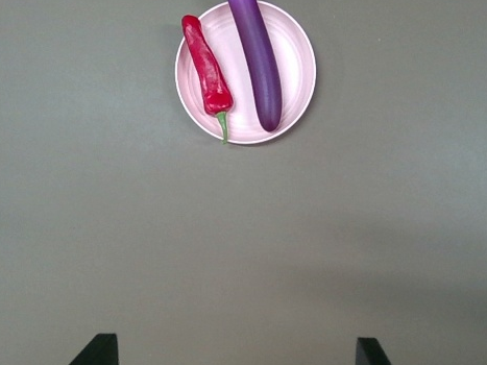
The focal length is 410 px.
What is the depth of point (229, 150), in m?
0.607
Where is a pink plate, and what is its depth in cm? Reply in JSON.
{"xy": [293, 49], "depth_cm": 57.7}
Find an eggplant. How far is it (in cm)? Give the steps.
Pixel: (258, 51)
Endpoints: (242, 44), (268, 36)
Size in the image = √((268 - 242)² + (44 - 36)²) = 27 px
Real size ≈ 3.7 cm
Distance = focal length × real size / size in the image = 410 × 3.7 / 27 = 56.2 cm
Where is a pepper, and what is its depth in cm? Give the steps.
Pixel: (219, 101)
Endpoints: (194, 16), (227, 133)
Size in the image = √((227 - 194)² + (133 - 16)²) = 122 px
Real size ≈ 16.1 cm
Distance = focal length × real size / size in the image = 410 × 16.1 / 122 = 54.1 cm
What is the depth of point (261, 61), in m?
0.545
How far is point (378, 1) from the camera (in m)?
0.580
